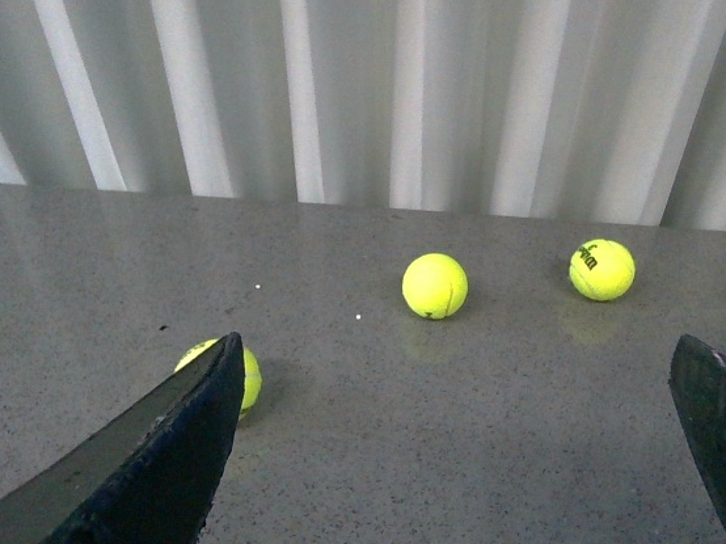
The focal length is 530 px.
Question: Width across the ball seen at column 434, row 278, please. Tell me briefly.
Answer: Somewhere near 66 mm.

